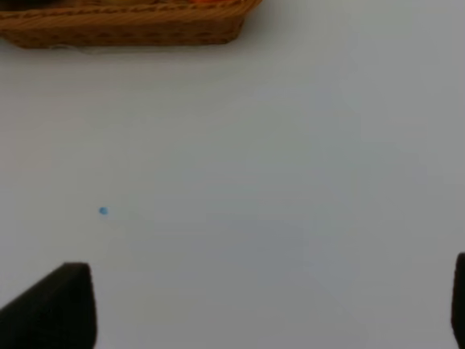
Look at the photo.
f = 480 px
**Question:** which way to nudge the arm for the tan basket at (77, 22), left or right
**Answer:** left

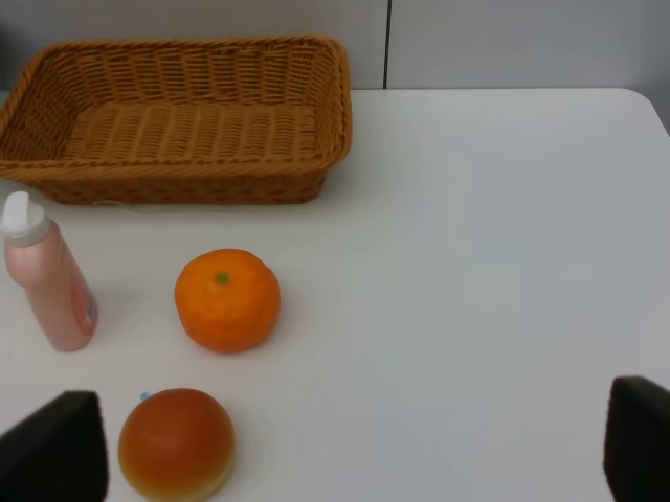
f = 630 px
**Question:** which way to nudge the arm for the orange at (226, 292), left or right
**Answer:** left

